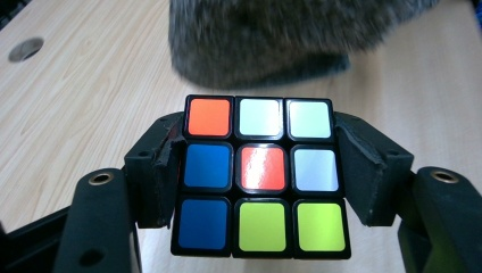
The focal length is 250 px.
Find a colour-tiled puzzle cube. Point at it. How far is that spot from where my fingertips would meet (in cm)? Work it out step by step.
Where the fingertips would meet: at (263, 141), depth ≈ 11.2 cm
Colour-tiled puzzle cube: at (262, 175), depth ≈ 9.0 cm
Forward = object depth - fingertip depth = 9.0 - 11.2 = -2.2 cm
Right of the fingertips ≈ -0.2 cm
Down from the fingertips ≈ 1.2 cm
Straight-line distance = sqrt(forward^2 + right^2 + down^2) = sqrt((-2.2)^2 + (-0.2)^2 + 1.2^2) = 2.5 cm
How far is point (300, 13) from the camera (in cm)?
12.2
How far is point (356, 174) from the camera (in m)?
0.08
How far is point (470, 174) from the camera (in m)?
0.16
